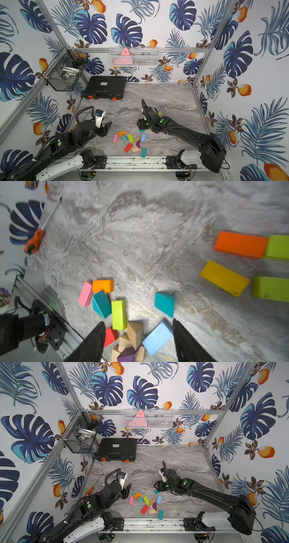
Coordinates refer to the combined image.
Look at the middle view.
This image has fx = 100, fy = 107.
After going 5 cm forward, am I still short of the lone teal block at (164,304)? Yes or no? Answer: yes
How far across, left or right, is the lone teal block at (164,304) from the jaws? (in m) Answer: 0.044 m right
